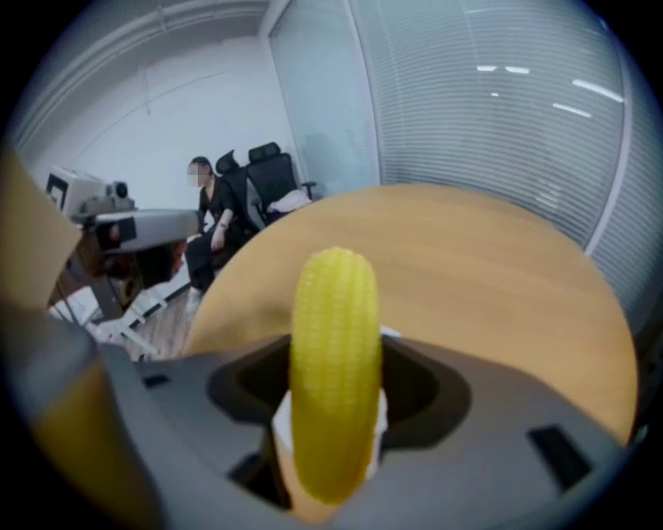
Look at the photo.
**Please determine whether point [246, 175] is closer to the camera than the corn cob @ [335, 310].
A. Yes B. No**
B

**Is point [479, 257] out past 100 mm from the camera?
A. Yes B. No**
A

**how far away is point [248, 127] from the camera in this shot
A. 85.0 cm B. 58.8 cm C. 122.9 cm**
C

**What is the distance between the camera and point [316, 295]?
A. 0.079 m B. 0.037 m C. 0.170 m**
A

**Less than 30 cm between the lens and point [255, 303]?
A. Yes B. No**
A

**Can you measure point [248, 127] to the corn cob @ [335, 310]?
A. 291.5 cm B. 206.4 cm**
B

